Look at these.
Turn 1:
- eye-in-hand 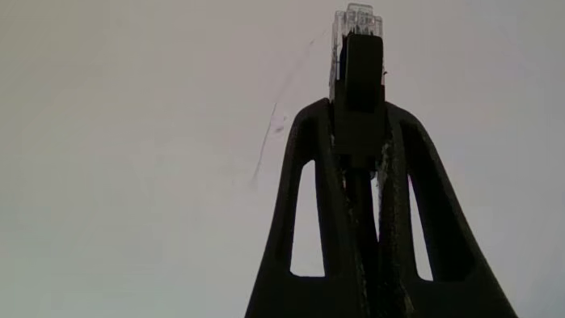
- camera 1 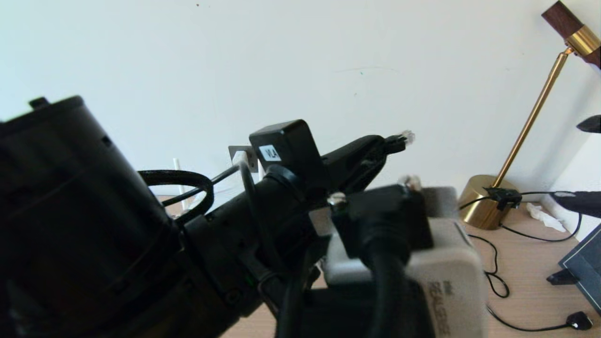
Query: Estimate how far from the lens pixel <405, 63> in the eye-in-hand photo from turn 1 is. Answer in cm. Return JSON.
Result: {"result_cm": 52.0}
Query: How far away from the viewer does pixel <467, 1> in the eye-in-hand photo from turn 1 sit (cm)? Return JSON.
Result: {"result_cm": 53.4}
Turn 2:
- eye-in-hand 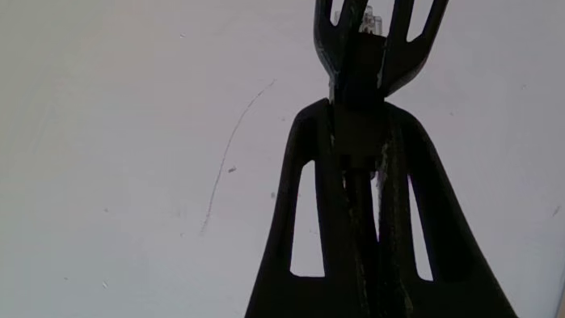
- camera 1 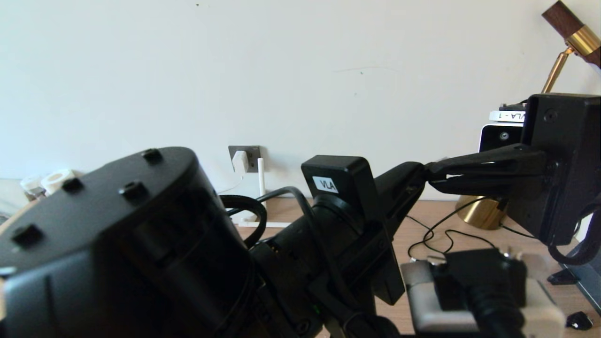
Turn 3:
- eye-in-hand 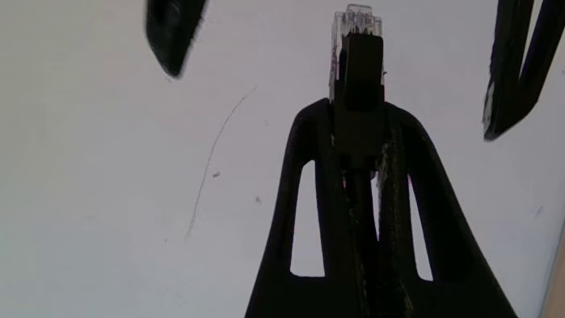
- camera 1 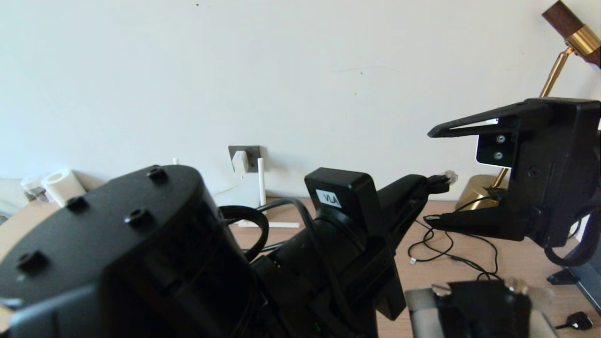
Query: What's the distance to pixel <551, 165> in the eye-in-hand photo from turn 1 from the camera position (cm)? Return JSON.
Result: {"result_cm": 53.8}
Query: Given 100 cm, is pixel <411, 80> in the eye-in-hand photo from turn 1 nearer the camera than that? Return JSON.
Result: {"result": true}
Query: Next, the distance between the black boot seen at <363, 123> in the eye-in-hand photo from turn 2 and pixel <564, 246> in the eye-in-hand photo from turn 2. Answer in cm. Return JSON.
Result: {"result_cm": 53.3}
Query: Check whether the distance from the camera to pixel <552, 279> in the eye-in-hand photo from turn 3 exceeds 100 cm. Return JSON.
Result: {"result": false}
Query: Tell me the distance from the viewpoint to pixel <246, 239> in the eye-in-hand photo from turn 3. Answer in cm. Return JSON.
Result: {"result_cm": 50.0}
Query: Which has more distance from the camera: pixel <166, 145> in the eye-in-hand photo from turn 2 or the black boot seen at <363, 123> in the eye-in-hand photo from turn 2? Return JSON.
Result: {"result": "pixel <166, 145> in the eye-in-hand photo from turn 2"}
